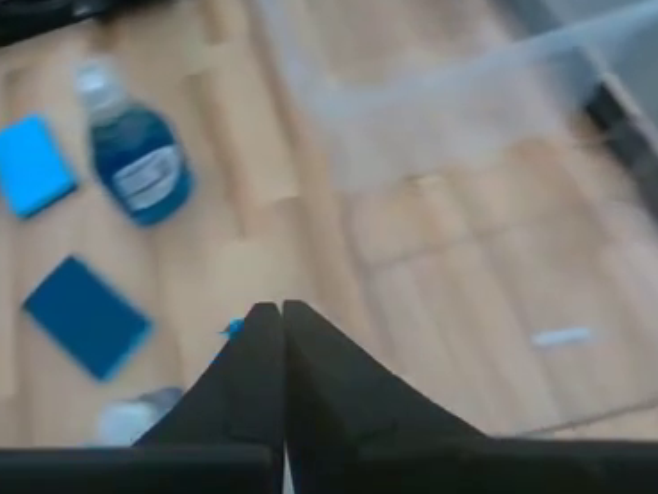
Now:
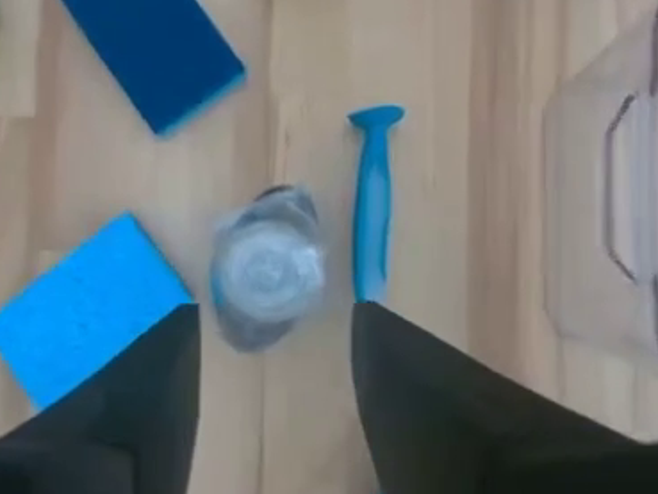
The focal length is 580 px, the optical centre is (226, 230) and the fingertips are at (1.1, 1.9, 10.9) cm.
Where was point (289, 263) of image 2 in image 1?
[137, 418]
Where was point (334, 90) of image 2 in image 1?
[213, 317]
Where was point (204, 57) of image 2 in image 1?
[121, 321]
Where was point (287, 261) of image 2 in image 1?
[137, 417]
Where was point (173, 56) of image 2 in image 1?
[102, 326]
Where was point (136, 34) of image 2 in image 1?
[76, 319]
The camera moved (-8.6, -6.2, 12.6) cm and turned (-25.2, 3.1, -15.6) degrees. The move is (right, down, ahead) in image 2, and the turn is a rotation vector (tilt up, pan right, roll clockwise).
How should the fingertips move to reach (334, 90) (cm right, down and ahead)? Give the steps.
Match in image 1: (213, 317)
Lens distortion: small
Without the rotation = (213, 317) rotated by (25.2, -3.1, 15.6) degrees = (193, 48)
Parallax in x = 193 - 334 = -141 px
Pixels from centre = 193 - 226 = -33 px
Depth = (focal length * move right - pixels from centre * move ahead) / parallax = (580 * (-8.6) - (-33) * 12.6) / (-141) = (-4988 - (-415.8)) / (-141) = -4572.2 / (-141) = 32.4 cm
Right of the camera = (x - centre x) * depth / focal length = (334 - 226) * 32.4 / 580 = 6.0 cm
Down from the camera = (y - centre y) * depth / focal length = (90 - 230) * 32.4 / 580 = -7.8 cm
From the fingertips = (right, down, depth) - fingertips = (6.0, -7.8, 32.4) - (1.1, 1.9, 10.9) = (4.9, -9.7, 21.5) cm
Would closing now pinch that exact spot? no
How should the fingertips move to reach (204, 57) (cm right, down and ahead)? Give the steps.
Match in image 1: (121, 321)
Lens distortion: small
Without the rotation = (121, 321) rotated by (25.2, -3.1, 15.6) degrees = (98, 25)
Parallax in x = 98 - 204 = -106 px
Pixels from centre = 98 - 226 = -128 px
Depth = (focal length * move right - pixels from centre * move ahead) / parallax = (580 * (-8.6) - (-128) * 12.6) / (-106) = (-4988 - (-1612.8)) / (-106) = -3375.2 / (-106) = 31.8 cm
Right of the camera = (x - centre x) * depth / focal length = (204 - 226) * 31.8 / 580 = -1.2 cm
Down from the camera = (y - centre y) * depth / focal length = (57 - 230) * 31.8 / 580 = -9.5 cm
From the fingertips = (right, down, depth) - fingertips = (-1.2, -9.5, 31.8) - (1.1, 1.9, 10.9) = (-2.3, -11.4, 20.9) cm
Would closing now pinch that exact spot? no
